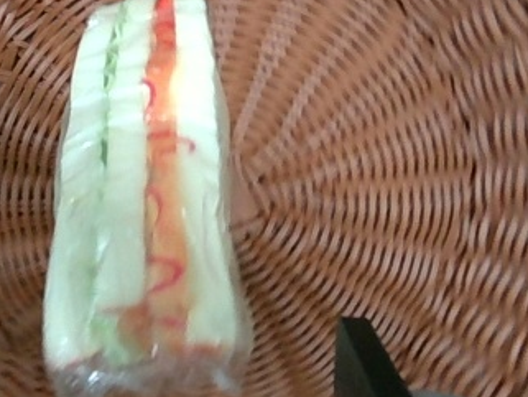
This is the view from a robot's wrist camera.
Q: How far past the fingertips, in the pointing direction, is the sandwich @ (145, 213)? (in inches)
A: 0.6
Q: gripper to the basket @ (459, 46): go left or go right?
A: right
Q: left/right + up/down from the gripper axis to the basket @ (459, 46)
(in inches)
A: right: 4.7, up: 2.6
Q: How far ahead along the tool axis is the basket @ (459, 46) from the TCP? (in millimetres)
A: 107
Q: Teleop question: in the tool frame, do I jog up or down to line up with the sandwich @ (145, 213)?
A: up
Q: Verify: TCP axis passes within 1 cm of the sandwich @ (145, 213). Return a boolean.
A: false
